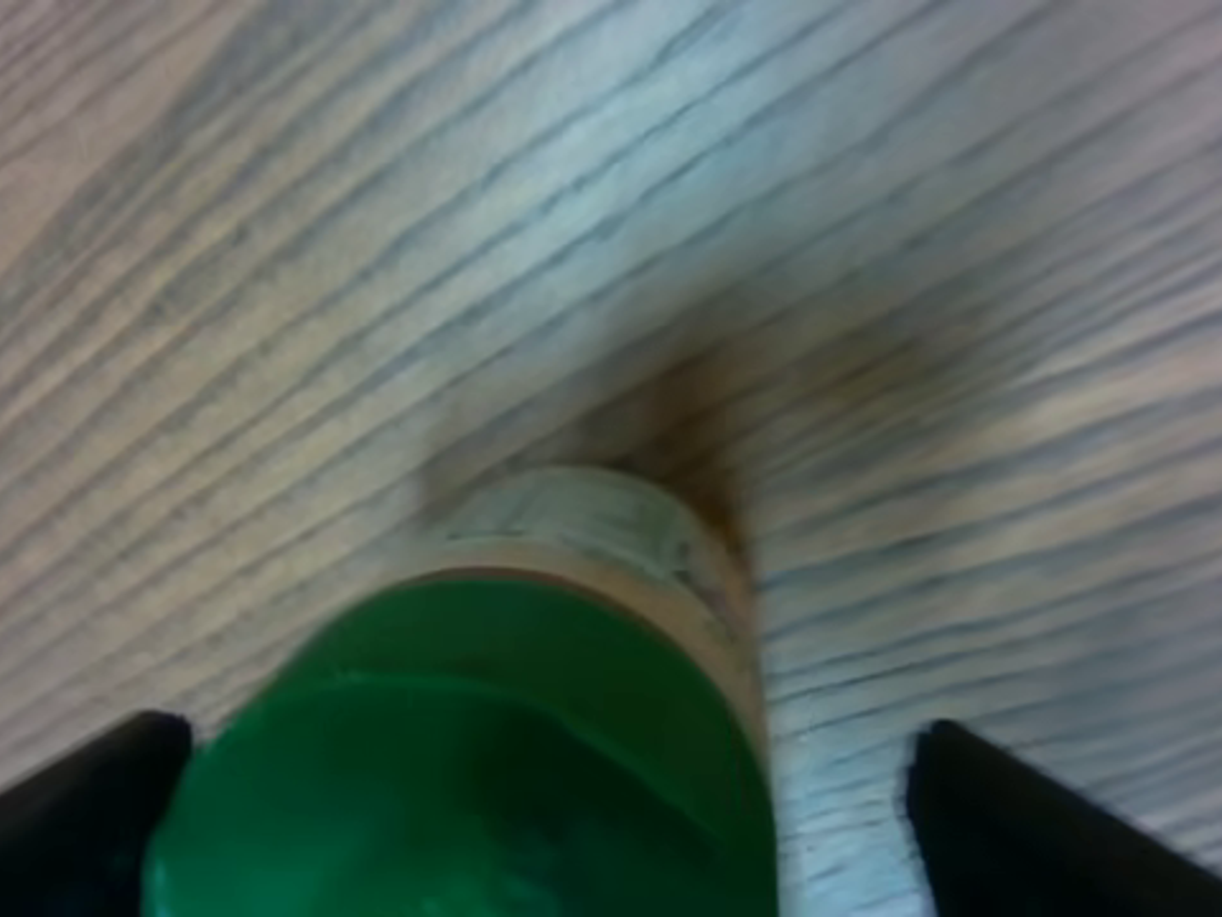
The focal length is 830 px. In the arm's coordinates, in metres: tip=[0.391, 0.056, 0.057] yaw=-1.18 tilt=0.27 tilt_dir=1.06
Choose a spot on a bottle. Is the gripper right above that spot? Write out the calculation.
Bottle: at (492, 760)
Spot straight below the gripper: (615, 569)
Error right in the image ≈ -0.001 m
Error up in the image ≈ 0.014 m (as if seen from straight overhead; perspective puts the point's pixel below the landing spot)
Image right, in the arm's axes = (cos(yaw), sin(yaw)) = (cos(-1.18), sin(-1.18)) = (0.381, -0.925)
Image up, in the arm's axes = (-sin(yaw), cos(yaw)) = (0.925, 0.381)
Move = error right · image right + error up · image up = -0.001 · (0.381, -0.925) + 0.014 · (0.925, 0.381) = (0.013, 0.006) m
Goal = tip + move = (0.391, 0.056) + (0.013, 0.006) = (0.404, 0.062) m
Length of the move = √(0.013² + 0.006²) = 0.014 m
Lined up (within 0.02 m)? 0.014 < 0.02, so yes
